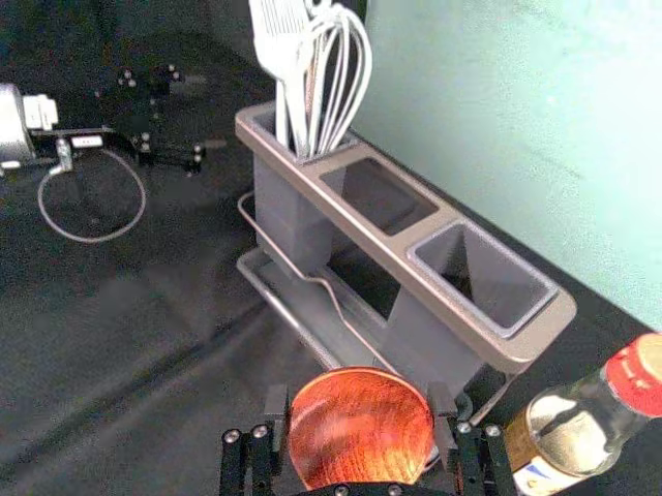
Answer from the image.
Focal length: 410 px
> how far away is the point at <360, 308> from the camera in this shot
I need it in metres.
The camera is 0.358 m from the point at <360, 308>.
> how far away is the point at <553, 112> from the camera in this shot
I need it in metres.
The camera is 0.656 m from the point at <553, 112>.
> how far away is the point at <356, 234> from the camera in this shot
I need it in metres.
The camera is 0.223 m from the point at <356, 234>.
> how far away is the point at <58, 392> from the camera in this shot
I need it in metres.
The camera is 0.290 m from the point at <58, 392>.
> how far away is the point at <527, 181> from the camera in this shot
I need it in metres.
The camera is 0.745 m from the point at <527, 181>.
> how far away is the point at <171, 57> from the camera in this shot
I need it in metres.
The camera is 0.677 m from the point at <171, 57>.
